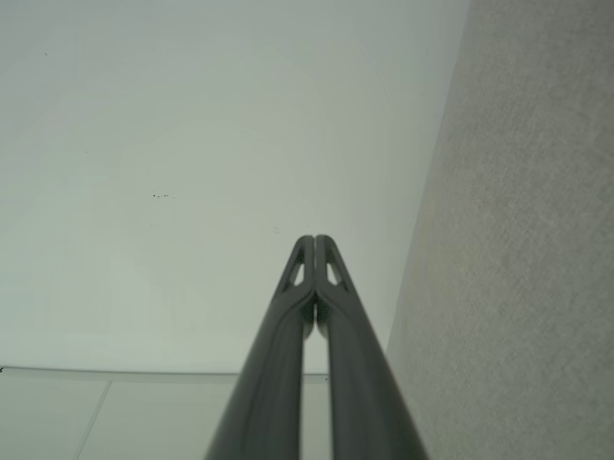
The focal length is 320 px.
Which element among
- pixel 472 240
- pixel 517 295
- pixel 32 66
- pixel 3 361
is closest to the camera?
pixel 517 295

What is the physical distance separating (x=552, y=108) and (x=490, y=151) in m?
0.060

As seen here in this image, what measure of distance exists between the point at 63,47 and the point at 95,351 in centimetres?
73.5

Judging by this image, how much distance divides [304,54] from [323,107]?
0.089m

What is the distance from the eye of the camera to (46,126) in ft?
1.790

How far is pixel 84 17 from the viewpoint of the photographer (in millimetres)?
467

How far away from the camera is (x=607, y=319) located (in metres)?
0.140

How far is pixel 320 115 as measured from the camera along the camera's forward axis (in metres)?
0.558

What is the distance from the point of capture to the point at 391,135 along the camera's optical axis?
57.6cm

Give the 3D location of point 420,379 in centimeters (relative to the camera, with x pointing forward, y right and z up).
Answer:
(38.1, 14.0, -18.5)

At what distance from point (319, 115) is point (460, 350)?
0.437 metres

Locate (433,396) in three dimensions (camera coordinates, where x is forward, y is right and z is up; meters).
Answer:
(0.334, 0.138, -0.181)

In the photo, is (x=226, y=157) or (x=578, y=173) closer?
(x=578, y=173)

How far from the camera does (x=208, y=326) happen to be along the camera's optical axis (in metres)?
0.804

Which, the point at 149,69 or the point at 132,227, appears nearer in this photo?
the point at 149,69

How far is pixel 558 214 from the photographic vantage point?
16.8 cm

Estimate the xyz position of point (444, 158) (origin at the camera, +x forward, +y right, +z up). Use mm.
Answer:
(321, 143, 75)

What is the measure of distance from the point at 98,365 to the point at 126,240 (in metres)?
0.453

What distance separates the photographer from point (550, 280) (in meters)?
0.174

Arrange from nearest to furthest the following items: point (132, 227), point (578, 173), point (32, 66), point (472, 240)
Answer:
point (578, 173)
point (472, 240)
point (32, 66)
point (132, 227)

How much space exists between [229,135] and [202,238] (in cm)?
22.9

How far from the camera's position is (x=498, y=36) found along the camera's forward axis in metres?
0.224

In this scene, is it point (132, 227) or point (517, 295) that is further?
point (132, 227)
